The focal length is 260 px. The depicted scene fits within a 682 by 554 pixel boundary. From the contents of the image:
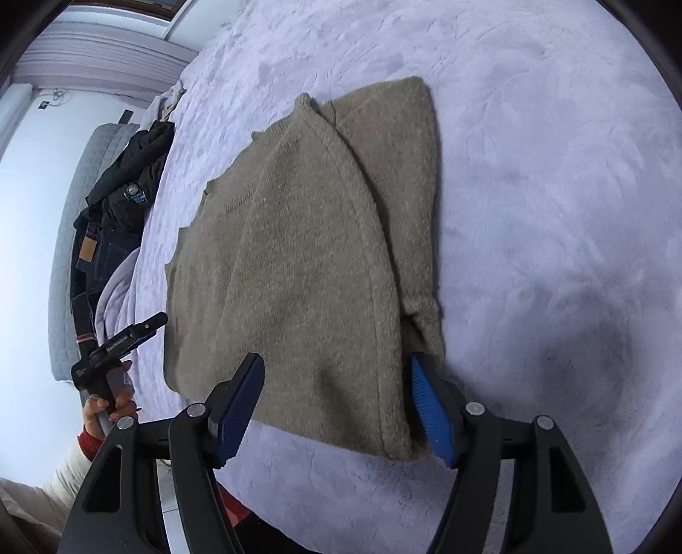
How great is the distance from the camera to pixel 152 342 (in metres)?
0.532

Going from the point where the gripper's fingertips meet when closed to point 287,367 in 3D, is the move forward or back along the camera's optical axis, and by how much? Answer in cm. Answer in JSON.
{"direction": "forward", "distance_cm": 2.8}

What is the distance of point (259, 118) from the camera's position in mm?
253

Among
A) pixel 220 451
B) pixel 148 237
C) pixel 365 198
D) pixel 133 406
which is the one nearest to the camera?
pixel 220 451

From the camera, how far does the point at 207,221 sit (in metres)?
0.271

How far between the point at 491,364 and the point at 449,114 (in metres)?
0.139

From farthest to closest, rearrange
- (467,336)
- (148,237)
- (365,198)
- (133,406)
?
(148,237) → (133,406) → (365,198) → (467,336)

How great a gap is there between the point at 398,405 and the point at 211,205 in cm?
29.2

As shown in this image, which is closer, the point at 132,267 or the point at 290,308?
the point at 290,308

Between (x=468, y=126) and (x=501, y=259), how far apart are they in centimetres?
7.9

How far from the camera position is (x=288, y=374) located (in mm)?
156

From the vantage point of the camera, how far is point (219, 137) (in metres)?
0.332

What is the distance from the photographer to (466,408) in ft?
0.237

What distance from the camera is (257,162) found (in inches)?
8.74

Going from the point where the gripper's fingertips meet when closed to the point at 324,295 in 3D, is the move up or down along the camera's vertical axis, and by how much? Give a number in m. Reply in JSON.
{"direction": "up", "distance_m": 0.034}

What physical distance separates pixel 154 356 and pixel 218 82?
67.7cm

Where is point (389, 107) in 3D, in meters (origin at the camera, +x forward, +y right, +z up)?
(0.136, 0.035, 0.118)

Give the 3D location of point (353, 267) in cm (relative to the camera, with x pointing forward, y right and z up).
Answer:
(13.5, 0.9, 1.2)

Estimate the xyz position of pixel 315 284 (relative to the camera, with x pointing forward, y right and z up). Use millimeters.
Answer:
(151, -12, 4)

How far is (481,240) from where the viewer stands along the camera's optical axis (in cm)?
10.9

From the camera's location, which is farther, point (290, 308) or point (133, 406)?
point (133, 406)

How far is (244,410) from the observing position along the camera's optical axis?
0.288 ft

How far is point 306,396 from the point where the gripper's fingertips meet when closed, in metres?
0.036

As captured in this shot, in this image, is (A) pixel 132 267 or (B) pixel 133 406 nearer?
(B) pixel 133 406

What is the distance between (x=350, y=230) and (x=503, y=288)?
8.4 centimetres

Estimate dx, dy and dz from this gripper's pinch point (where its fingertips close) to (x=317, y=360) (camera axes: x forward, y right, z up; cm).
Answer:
(1.4, -1.1, -0.3)

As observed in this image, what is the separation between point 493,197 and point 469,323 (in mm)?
63
